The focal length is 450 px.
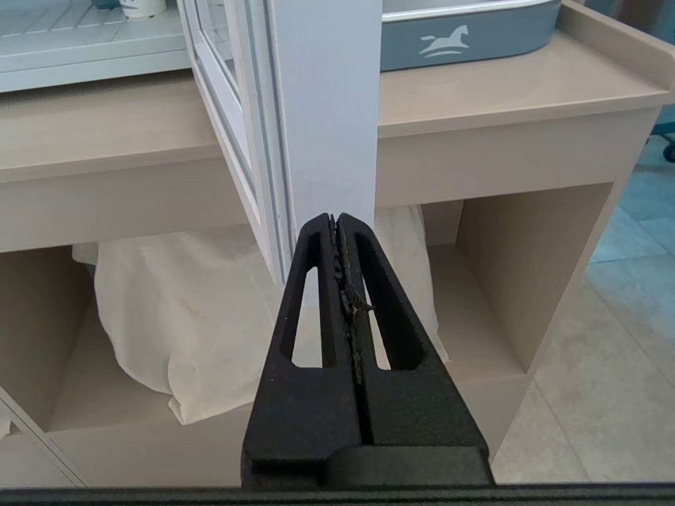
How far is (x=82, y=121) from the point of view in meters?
0.453

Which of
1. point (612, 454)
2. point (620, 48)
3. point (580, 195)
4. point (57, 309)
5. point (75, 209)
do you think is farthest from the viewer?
point (612, 454)

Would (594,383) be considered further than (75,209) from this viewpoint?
Yes

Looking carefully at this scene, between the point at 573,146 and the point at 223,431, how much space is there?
669 millimetres

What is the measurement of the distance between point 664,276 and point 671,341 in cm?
24.7

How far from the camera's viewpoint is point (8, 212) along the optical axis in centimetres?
42.5

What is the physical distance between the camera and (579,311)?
1370 millimetres

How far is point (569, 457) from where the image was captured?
3.630 ft

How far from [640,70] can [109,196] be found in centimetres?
54.3

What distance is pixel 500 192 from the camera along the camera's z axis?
516 millimetres

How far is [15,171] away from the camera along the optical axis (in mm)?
394

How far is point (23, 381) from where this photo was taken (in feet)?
2.191

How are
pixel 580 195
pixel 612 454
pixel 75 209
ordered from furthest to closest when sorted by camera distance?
pixel 612 454 > pixel 580 195 > pixel 75 209

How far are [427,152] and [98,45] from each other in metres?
0.371

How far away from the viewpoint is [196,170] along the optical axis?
1.403ft

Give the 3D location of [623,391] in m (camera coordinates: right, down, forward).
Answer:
(0.725, 0.353, 1.226)

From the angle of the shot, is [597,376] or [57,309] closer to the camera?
[57,309]

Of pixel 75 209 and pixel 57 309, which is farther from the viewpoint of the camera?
pixel 57 309

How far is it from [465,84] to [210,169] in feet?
0.905

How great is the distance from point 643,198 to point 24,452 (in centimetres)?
198.3

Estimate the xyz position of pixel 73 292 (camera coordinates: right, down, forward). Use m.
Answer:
(-0.523, 0.077, 0.861)

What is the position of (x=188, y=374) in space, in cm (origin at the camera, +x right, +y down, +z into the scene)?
(-24.4, 19.9, 73.0)

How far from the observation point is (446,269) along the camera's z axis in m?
0.961
